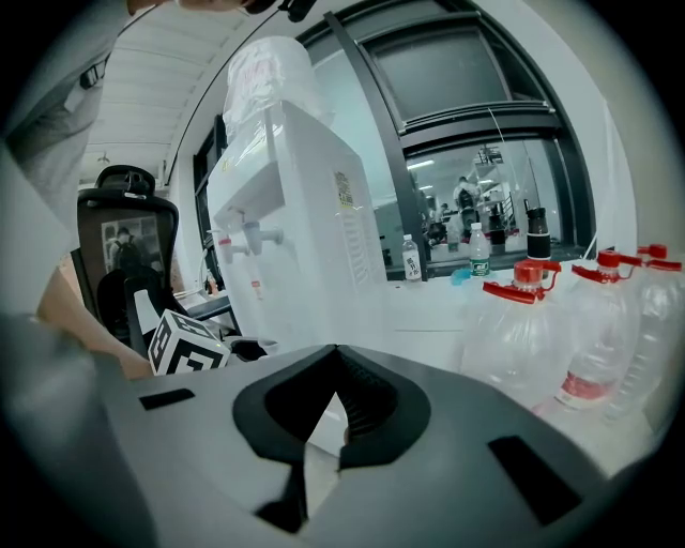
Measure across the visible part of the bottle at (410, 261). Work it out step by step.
Actual size ≈ 18.6 cm
Endpoints: (408, 234), (413, 281)
Size in the image = √((413 - 408)² + (281 - 234)²) = 47 px
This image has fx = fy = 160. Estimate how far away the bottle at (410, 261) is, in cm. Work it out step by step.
Depth = focal length · actual size / size in the image = 160 · 18.6 / 47 = 63.3 cm
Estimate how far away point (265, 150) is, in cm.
17.5
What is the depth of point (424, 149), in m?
0.612
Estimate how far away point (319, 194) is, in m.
0.209
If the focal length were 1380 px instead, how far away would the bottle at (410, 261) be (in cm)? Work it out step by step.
Depth = focal length · actual size / size in the image = 1380 · 18.6 / 47 = 546.1 cm
